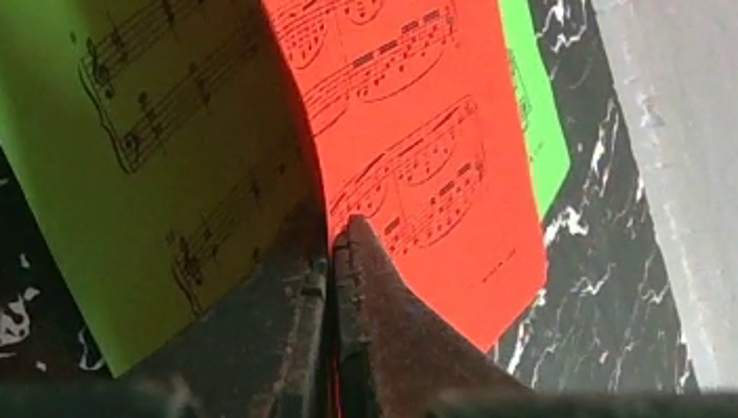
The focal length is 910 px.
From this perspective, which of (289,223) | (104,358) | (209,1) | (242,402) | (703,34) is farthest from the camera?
(703,34)

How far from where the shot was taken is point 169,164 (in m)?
0.17

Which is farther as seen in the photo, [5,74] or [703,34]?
[703,34]

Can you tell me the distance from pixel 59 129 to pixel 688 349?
41.0cm

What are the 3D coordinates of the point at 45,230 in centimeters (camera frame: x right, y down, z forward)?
(-5.3, 0.3, 14.7)

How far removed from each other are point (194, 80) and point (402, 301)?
90 mm

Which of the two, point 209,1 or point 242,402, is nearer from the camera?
point 242,402

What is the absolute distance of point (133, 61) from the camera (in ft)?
0.53

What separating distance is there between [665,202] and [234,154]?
0.31 meters

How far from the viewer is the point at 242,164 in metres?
0.19

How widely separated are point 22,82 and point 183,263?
4.9 cm

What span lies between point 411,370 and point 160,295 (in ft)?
0.31

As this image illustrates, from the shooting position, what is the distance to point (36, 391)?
0.114 ft

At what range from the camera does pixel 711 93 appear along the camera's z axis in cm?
40.4

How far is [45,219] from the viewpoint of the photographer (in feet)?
0.48

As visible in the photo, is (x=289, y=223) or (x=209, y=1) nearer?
(x=289, y=223)

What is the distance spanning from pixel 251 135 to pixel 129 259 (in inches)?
1.66

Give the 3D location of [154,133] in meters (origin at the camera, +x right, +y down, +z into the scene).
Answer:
(-0.040, -0.014, 0.168)

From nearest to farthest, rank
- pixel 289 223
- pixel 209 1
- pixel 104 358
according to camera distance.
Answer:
pixel 289 223
pixel 104 358
pixel 209 1

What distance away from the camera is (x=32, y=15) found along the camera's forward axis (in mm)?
142

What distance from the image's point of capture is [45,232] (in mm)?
147

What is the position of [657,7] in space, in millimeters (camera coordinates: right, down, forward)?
(123, -87, 386)

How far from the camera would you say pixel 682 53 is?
0.40 meters
